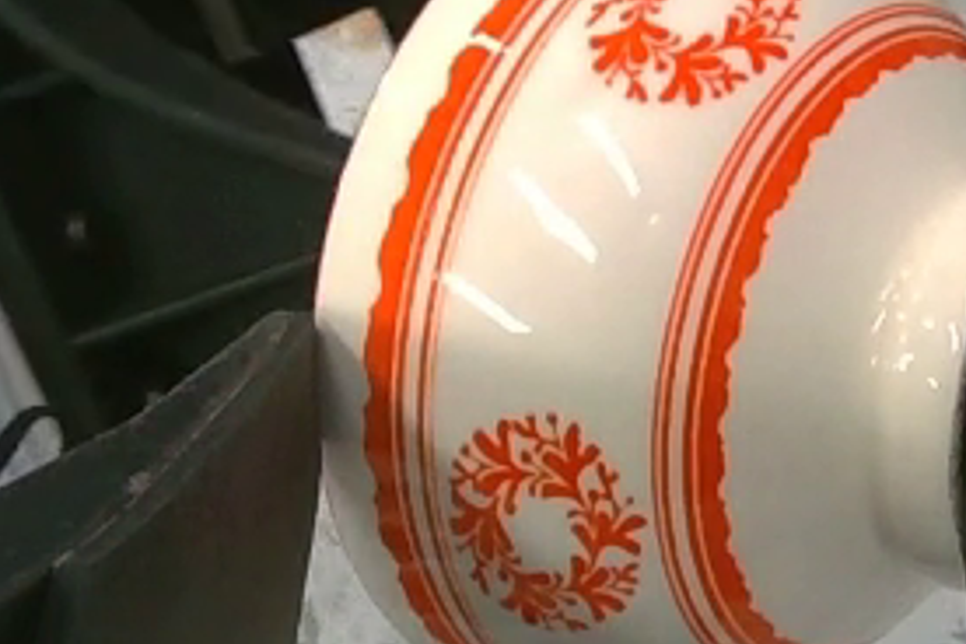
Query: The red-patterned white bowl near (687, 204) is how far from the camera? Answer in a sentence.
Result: From the lens, the red-patterned white bowl near (687, 204) is about 13.5 centimetres away.
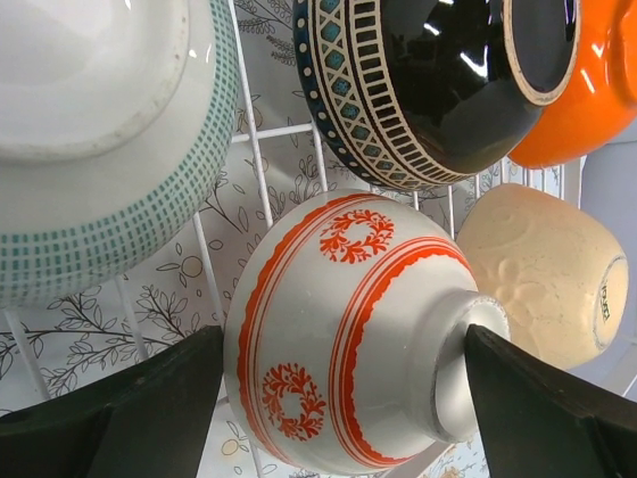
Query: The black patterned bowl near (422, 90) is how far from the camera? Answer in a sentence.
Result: From the lens, the black patterned bowl near (422, 90) is about 13.7 centimetres away.
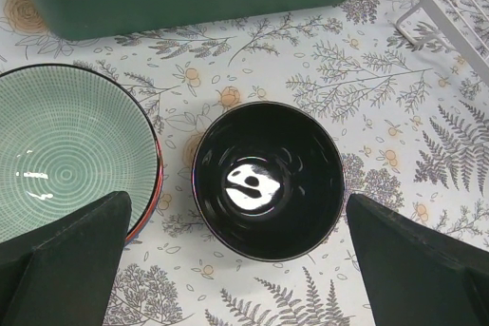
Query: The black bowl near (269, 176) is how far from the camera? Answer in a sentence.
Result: From the lens, the black bowl near (269, 176) is about 30.3 centimetres away.
